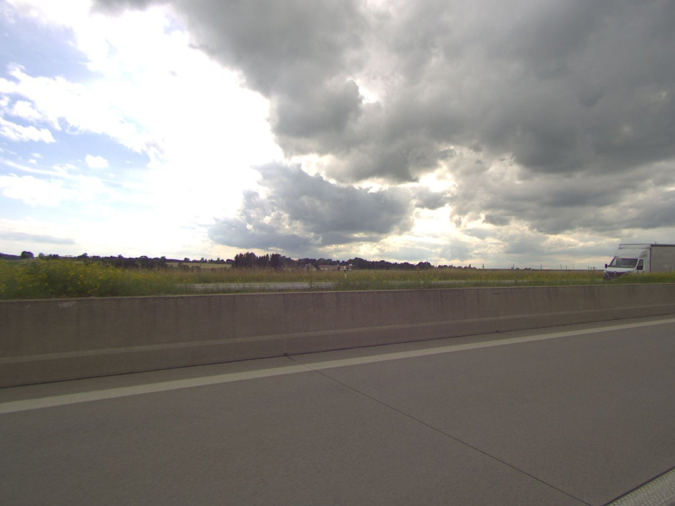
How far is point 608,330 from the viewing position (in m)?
9.27

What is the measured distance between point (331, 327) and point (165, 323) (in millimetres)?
2613

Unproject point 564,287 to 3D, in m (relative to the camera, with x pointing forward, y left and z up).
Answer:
(10.79, -5.68, -0.83)

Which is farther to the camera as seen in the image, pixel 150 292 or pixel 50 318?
pixel 150 292

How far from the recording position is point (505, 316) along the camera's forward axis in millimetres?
9301

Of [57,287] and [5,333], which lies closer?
[5,333]

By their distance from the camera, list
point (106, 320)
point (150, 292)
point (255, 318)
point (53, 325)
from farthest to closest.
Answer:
point (255, 318) > point (150, 292) > point (106, 320) > point (53, 325)

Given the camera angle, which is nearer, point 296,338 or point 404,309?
point 296,338

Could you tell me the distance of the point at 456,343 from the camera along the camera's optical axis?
24.0ft

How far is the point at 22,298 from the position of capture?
4573mm

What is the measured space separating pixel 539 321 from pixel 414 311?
386 cm

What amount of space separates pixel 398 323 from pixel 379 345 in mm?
795

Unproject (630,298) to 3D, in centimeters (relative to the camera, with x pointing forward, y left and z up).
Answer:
(1265, -852, -128)

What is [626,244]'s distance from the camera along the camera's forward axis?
3581 centimetres

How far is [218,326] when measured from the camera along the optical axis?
5731 mm

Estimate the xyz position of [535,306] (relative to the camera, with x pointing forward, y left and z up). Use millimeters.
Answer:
(10001, -4605, -1185)

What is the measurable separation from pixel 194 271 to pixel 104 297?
76.5ft

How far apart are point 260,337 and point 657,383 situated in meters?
5.13

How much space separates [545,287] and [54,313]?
10.1m

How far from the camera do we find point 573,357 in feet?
21.4

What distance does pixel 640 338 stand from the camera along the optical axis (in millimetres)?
8323

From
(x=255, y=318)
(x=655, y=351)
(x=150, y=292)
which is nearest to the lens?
(x=150, y=292)

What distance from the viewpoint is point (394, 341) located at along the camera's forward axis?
7162 millimetres
